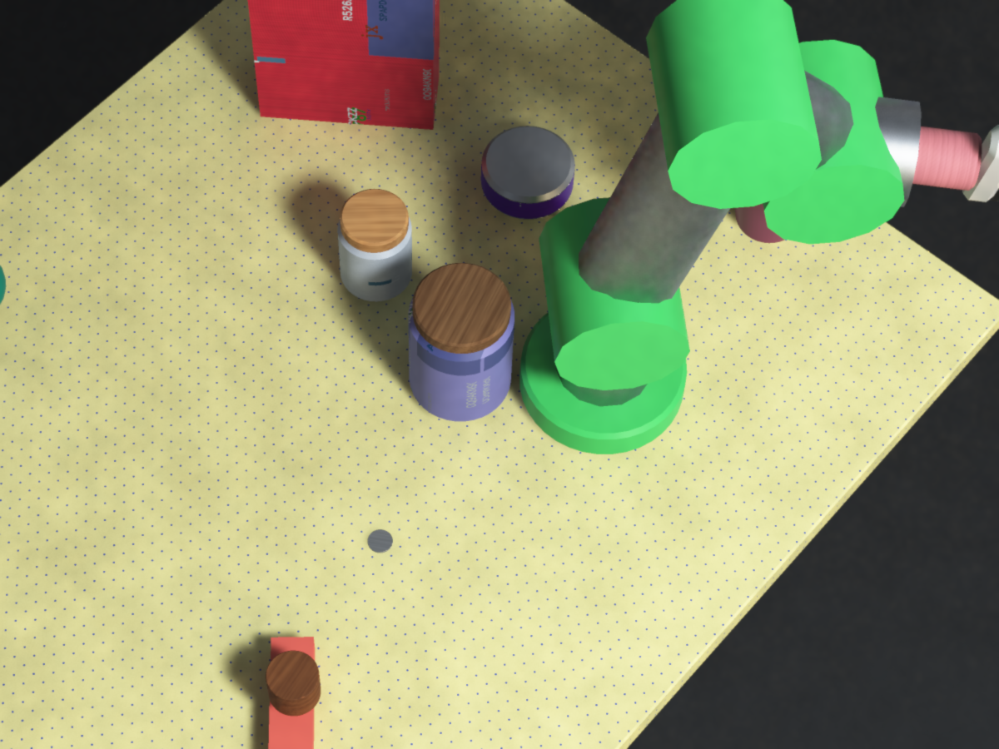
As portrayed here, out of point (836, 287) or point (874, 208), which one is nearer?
point (874, 208)

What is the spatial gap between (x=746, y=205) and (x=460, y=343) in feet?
1.011

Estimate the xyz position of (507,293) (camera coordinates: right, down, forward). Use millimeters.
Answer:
(7, -67, 1892)

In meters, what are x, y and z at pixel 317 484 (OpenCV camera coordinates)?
(-0.155, 0.094, 1.944)

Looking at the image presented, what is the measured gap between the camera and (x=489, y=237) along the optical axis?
2072 mm

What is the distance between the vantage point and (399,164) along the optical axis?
2.109 metres

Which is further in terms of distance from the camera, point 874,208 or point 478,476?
point 478,476

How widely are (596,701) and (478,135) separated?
0.568 metres

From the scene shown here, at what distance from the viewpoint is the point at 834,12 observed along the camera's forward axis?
3.006 metres

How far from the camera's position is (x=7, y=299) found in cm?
202.7

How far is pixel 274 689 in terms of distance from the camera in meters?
1.785

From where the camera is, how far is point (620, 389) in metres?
1.927

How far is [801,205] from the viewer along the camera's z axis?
1765 millimetres

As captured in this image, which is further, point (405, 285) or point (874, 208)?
point (405, 285)

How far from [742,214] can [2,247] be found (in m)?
0.665

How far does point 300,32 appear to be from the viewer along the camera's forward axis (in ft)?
6.613

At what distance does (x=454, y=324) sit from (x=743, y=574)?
1.053 ft

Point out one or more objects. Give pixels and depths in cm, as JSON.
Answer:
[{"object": "jar", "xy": [460, 342], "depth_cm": 186.7}, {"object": "cylinder", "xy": [293, 682], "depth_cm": 178.9}]
